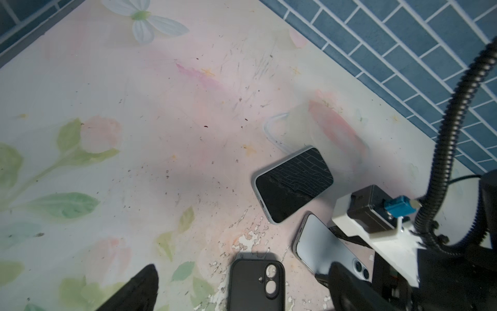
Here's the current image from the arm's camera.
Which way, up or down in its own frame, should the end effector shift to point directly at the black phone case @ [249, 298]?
down
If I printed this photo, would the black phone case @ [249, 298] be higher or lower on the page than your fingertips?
lower
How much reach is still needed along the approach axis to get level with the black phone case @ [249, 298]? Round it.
around 6 centimeters
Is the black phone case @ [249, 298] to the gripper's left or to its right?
right
